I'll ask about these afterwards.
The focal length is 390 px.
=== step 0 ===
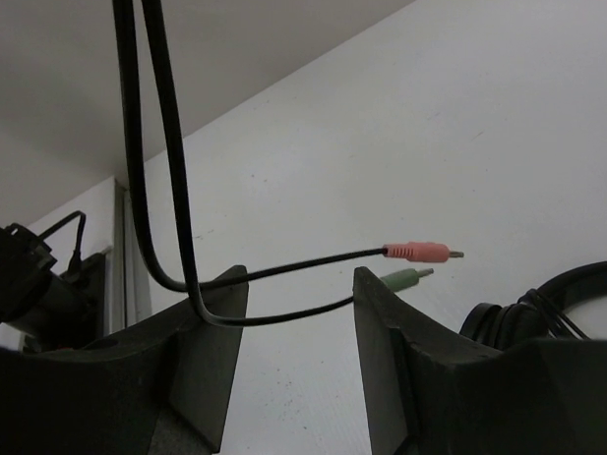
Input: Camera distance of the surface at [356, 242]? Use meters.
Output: 0.354
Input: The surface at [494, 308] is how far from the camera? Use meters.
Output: 0.204
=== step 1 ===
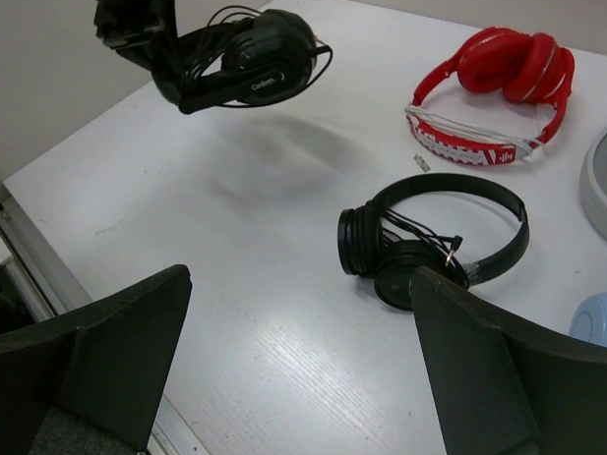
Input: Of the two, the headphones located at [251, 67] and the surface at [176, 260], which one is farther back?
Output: surface at [176, 260]
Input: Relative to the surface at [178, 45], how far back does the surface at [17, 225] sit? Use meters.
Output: 0.163
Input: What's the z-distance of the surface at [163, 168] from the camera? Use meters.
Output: 0.573
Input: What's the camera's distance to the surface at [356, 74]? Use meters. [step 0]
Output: 0.562
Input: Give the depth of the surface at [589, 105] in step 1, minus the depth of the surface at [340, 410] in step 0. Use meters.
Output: 0.213
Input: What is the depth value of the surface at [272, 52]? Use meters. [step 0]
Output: 0.619
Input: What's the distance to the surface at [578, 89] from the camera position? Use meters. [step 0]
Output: 0.368
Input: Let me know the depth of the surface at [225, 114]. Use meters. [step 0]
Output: 0.645
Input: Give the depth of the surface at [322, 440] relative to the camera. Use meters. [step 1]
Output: 0.320
